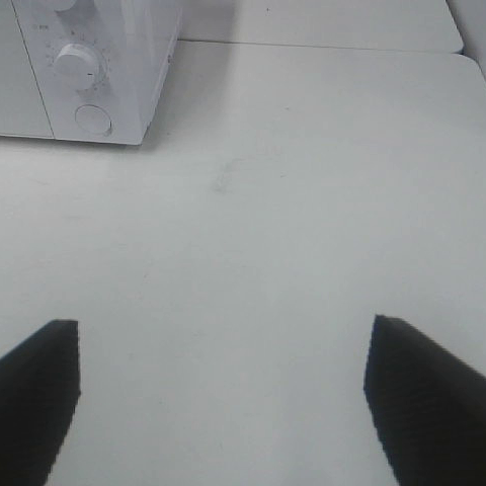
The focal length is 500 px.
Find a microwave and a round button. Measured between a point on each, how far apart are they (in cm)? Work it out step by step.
Microwave: pixel (63, 70), depth ~ 44.7 cm
Round button: pixel (92, 118), depth ~ 50.5 cm
Gap in the image plane ~ 3.2 cm
Depth gap = 50.5 - 44.7 = 5.8 cm
Distance = sqrt(gap in the image plane**2 + depth gap**2) = sqrt(3.2**2 + 5.8**2) = 6.6 cm
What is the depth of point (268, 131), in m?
0.569
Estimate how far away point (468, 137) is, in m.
0.564
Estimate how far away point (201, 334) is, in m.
0.395
